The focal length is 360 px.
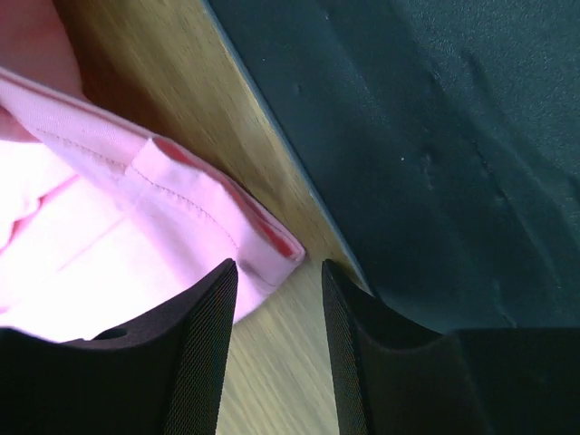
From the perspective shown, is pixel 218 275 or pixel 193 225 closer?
pixel 218 275

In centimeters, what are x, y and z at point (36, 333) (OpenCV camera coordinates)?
(-22.9, 9.9, 31.3)

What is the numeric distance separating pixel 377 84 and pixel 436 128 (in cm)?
2.6

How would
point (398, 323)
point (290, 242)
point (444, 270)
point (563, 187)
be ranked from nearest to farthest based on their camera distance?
point (398, 323) → point (563, 187) → point (444, 270) → point (290, 242)

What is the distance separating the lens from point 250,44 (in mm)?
145

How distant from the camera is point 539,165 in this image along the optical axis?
107mm

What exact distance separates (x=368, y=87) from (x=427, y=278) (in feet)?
0.24

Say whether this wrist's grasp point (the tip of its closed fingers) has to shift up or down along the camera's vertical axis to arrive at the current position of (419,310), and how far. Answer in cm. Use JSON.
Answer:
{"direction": "down", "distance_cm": 1.8}

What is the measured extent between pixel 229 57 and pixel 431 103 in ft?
0.28

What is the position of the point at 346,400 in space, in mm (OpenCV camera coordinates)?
(11, 38, 75)

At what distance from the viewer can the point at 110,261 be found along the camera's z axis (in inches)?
9.13

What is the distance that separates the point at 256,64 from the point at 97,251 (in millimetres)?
169

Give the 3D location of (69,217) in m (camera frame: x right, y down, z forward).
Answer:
(-0.154, -0.003, 0.242)

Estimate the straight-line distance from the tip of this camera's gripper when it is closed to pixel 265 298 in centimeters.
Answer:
2.7

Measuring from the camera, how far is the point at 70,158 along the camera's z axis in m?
0.14

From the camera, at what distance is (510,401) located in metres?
0.03

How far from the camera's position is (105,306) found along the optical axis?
0.813 ft

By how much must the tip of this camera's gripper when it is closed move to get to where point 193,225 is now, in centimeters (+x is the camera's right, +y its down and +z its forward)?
(-4.0, -1.5, 1.5)

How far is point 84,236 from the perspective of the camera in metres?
0.24

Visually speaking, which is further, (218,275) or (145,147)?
(145,147)

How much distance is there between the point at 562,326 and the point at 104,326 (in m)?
0.27

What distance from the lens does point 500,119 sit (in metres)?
0.11

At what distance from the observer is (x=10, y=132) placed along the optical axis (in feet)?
0.44

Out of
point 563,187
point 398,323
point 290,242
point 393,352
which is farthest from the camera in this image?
point 290,242

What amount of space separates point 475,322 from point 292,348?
8.4 centimetres

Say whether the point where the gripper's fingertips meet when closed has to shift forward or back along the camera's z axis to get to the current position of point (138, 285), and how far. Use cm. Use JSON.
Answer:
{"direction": "forward", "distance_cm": 7.4}
